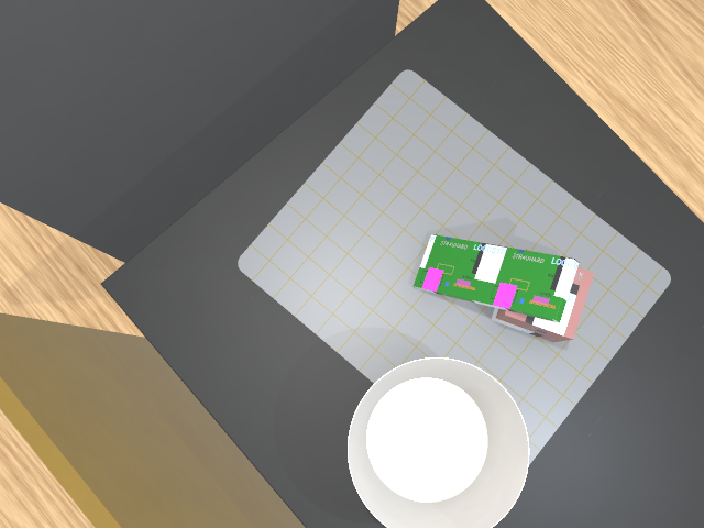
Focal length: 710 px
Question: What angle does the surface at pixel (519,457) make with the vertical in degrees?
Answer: ~11 degrees.

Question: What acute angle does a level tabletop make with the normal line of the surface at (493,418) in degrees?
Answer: ~11 degrees.

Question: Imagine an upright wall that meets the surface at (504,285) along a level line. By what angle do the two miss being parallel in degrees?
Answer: ~50 degrees.

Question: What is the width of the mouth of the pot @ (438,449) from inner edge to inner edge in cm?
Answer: ~21.8 centimetres.

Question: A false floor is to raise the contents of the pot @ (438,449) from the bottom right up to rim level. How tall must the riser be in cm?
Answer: ~12.8 centimetres.

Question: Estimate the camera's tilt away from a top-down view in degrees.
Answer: ~9 degrees.

